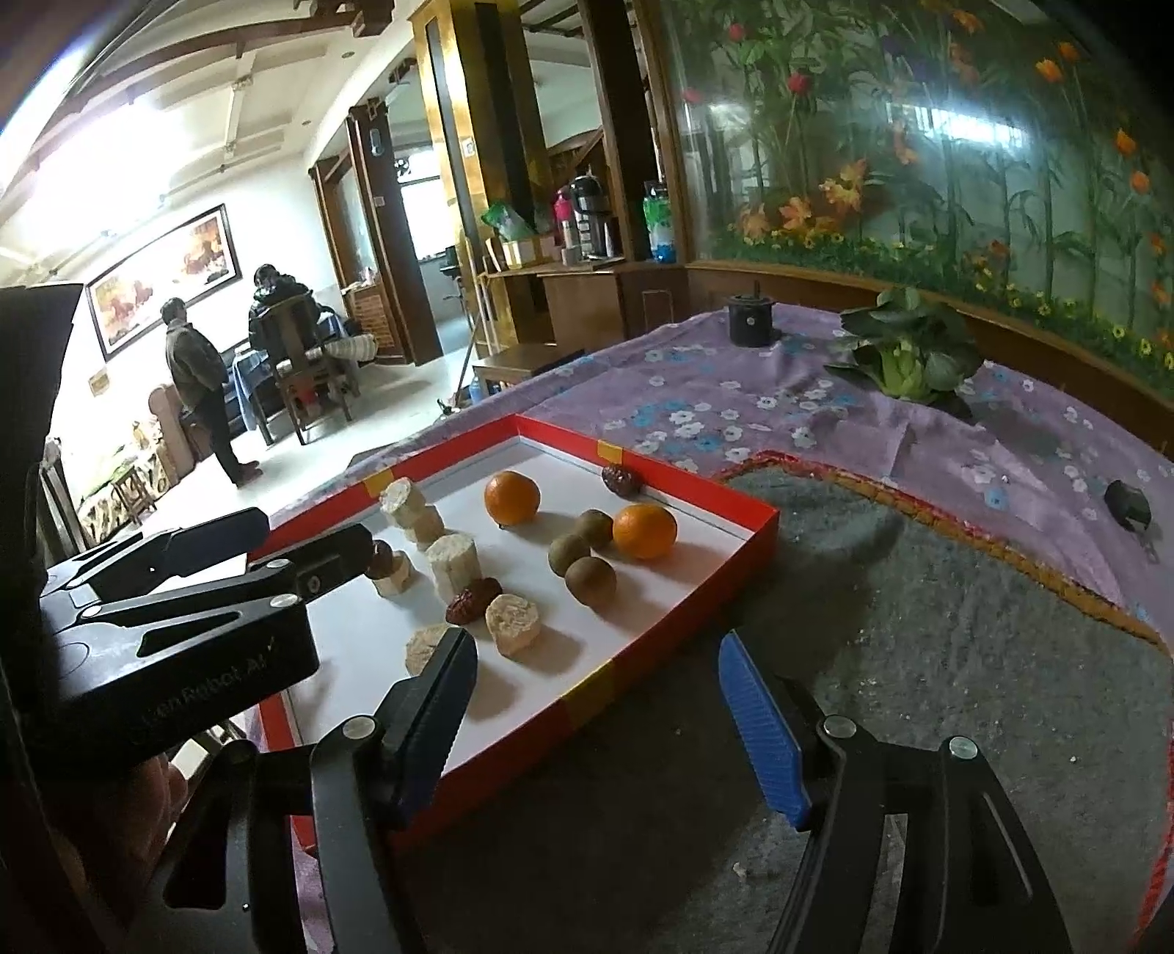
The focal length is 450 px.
<question>The purple flowered cloth at column 955, row 465 and the small brown fruit at column 593, row 525: distance? Answer in a sentence.</question>
<answer>Between the purple flowered cloth at column 955, row 465 and the small brown fruit at column 593, row 525, the distance is 11.7 inches.</answer>
<question>Can you estimate how wide the round brown fruit at column 588, row 577 actually is? Answer in a sentence.</question>
<answer>Edge to edge, the round brown fruit at column 588, row 577 spans 1.0 inches.</answer>
<question>What distance is the round brown fruit at column 588, row 577 from the camera at? Answer in a sentence.</question>
<answer>Along the camera's viewing axis, the round brown fruit at column 588, row 577 is 8.2 inches out.</answer>
